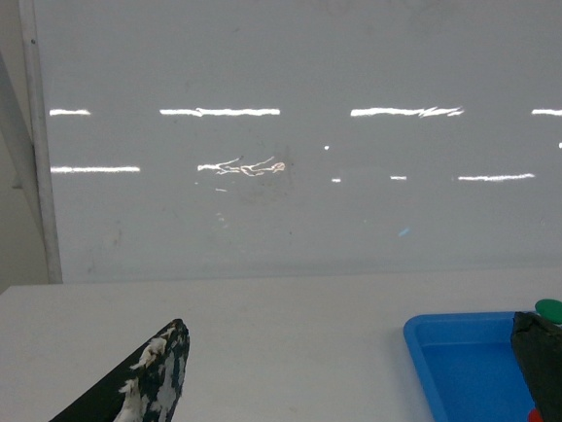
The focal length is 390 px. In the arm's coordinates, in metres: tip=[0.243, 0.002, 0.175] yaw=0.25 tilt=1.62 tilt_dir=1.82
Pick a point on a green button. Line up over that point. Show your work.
Green button: pixel (554, 311)
Going straight down, the gripper lands: below the image
Error right in the image ≈ 0.240 m
Error up in the image ≈ 0.252 m
Image right, in the arm's axes = (cos(yaw), sin(yaw)) = (cos(0.25), sin(0.25)) = (0.969, 0.247)
Image up, in the arm's axes = (-sin(yaw), cos(yaw)) = (-0.247, 0.969)
Move = error right * image right + error up * image up = 0.240 * (0.969, 0.247) + 0.252 * (-0.247, 0.969) = (0.170, 0.303) m
New position = tip + move = (0.243, 0.002) + (0.170, 0.303) = (0.413, 0.305) m
Length of the move = sqrt(0.170^2 + 0.303^2) = 0.347 m
Lined up to begin with (within 0.02 m)? 0.347 >= 0.02, so no
